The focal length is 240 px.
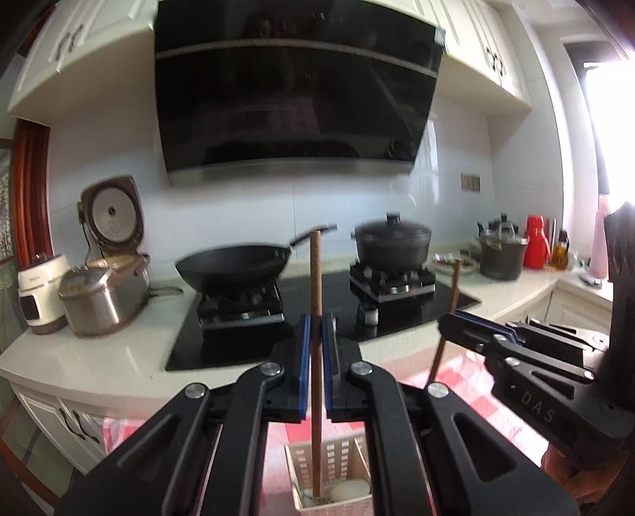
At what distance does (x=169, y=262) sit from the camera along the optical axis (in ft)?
2.662

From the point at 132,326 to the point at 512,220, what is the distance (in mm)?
1788

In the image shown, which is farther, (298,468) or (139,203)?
(139,203)

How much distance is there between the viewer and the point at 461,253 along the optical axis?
3.277 ft

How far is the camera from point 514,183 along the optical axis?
1.002 m

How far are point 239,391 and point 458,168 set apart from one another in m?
1.373

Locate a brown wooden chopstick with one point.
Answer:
(316, 345)

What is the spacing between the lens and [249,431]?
5.1 cm

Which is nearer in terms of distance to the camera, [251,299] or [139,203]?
[251,299]

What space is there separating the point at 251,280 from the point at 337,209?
20.94 inches

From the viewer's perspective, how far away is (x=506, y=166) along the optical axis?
1.028 m

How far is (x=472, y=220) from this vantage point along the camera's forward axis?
46.11 inches

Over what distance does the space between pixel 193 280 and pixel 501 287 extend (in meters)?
0.919

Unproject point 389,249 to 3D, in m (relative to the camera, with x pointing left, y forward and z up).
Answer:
(-0.193, 0.626, 0.030)

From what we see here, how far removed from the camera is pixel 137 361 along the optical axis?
39.0 centimetres

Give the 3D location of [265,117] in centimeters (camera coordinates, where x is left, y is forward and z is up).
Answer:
(15.0, 61.9, 41.9)

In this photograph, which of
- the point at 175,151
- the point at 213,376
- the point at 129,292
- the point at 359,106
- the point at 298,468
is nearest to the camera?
the point at 298,468

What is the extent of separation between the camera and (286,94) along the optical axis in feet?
1.912

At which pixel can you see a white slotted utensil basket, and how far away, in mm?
(349, 448), 217 mm
